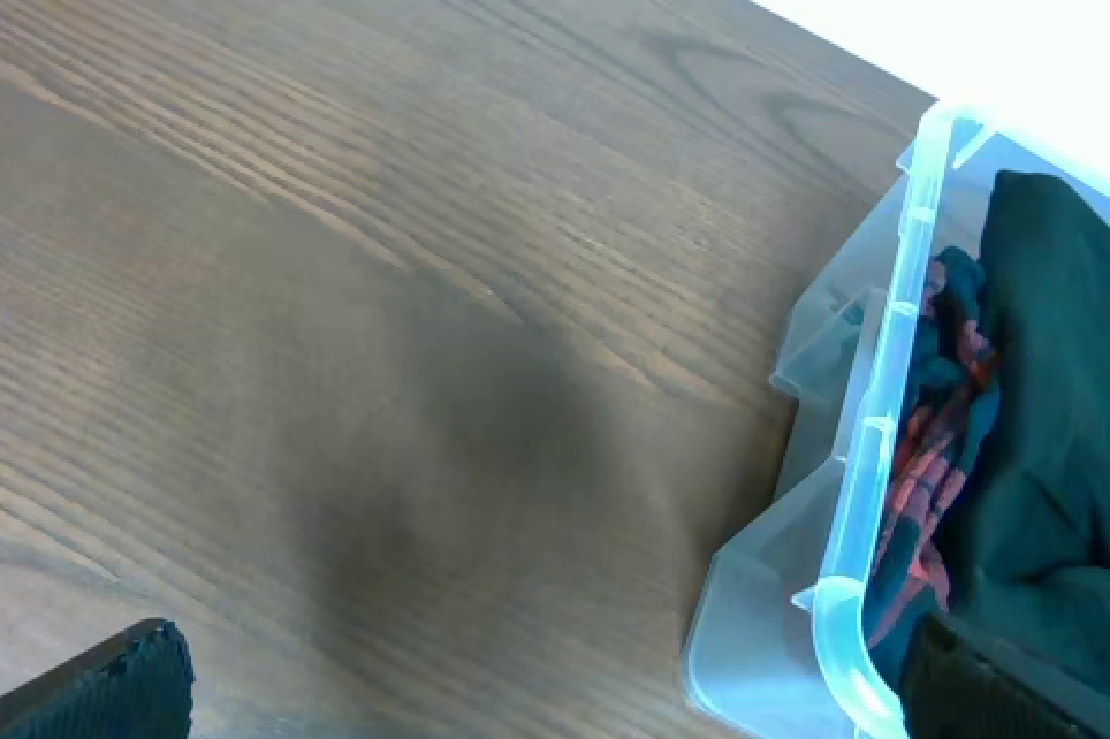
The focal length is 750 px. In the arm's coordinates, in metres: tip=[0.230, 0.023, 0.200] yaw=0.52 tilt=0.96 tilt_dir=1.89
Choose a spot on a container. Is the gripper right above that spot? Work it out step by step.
Container: pixel (784, 677)
Going straight down, the gripper lands at: (364, 729)
Offset right in the picture: about 0.130 m
Offset up in the picture: about 0.016 m
Picture right, in the arm's axes = (cos(yaw), sin(yaw)) = (cos(0.52), sin(0.52)) = (0.868, 0.497)
Picture up, in the arm's axes = (-sin(yaw), cos(yaw)) = (-0.497, 0.868)
Move = offset right * picture right + offset up * picture up = 0.130 * (0.868, 0.497) + 0.016 * (-0.497, 0.868) = (0.105, 0.078) m
Target = tip + move = (0.230, 0.023) + (0.105, 0.078) = (0.335, 0.101) m
Length of the move = sqrt(0.105^2 + 0.078^2) = 0.131 m
Lined up (within 0.02 m)? 0.131 >= 0.02, so no
